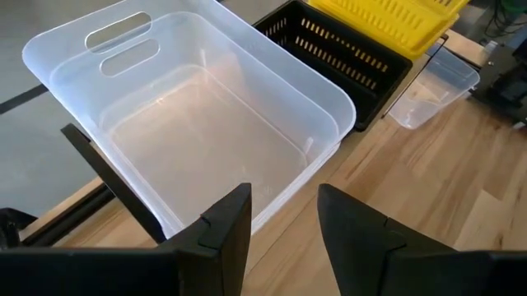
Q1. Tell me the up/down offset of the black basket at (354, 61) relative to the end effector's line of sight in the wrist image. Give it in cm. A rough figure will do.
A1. 5 centimeters up.

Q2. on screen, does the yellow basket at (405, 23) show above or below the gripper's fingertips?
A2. Above.

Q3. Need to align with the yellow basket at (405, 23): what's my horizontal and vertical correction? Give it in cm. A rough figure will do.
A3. 14 centimeters to the right, then 9 centimeters up.

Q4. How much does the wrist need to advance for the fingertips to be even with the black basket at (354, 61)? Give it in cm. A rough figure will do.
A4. 23 centimeters.

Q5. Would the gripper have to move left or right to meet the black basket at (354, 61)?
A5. Right.

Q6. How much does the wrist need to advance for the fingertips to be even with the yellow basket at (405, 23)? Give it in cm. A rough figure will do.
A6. 22 centimeters.

